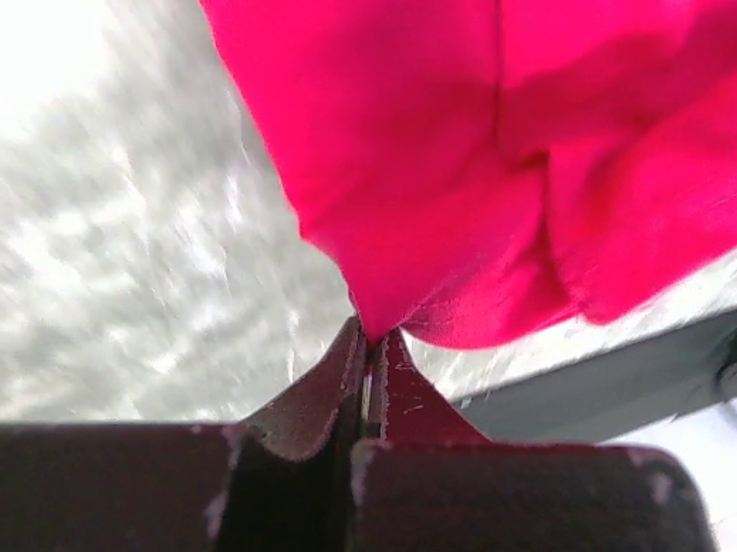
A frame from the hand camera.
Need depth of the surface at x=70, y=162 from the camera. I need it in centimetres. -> 15.7 centimetres
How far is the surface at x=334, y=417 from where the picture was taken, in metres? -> 0.082 metres
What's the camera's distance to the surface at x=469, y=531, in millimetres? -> 30 millimetres
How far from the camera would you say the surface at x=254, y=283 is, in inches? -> 8.1 inches
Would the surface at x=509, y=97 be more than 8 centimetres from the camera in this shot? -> Yes
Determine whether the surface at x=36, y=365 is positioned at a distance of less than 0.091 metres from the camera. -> No
